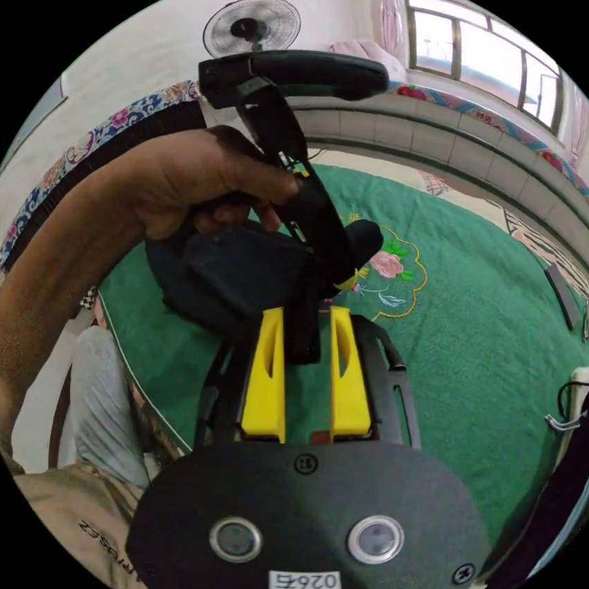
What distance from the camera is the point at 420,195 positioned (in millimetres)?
427

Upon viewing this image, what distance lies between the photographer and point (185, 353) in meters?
0.29

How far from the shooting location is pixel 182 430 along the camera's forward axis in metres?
0.23

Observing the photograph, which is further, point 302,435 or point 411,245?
point 411,245

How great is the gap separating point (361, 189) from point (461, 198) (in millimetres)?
352

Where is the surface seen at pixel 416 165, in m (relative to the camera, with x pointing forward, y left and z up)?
(0.873, -0.686, 0.780)

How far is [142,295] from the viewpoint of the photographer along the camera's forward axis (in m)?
0.39

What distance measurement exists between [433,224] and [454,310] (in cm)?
22.8

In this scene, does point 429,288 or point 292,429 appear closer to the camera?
point 292,429

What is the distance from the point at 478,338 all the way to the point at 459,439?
16.2 cm

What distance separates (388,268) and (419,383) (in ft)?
0.66

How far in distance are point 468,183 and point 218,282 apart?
1.32m

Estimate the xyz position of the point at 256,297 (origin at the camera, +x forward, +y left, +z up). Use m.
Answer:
(0.319, 0.062, -0.005)

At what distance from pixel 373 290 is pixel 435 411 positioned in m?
0.21

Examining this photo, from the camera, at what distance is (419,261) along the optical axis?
32.2 centimetres

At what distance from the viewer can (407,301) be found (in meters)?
0.28

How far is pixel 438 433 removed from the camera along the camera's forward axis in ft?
0.55

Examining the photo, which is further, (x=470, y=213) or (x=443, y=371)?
(x=470, y=213)

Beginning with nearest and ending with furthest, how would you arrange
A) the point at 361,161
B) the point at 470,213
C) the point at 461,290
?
the point at 461,290 → the point at 470,213 → the point at 361,161

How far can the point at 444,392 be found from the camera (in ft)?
0.64

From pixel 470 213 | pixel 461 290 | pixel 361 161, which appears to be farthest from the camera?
pixel 361 161

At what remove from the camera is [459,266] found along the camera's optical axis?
299 mm

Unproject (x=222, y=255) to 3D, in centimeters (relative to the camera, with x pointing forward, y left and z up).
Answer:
(38.3, 14.7, 8.0)
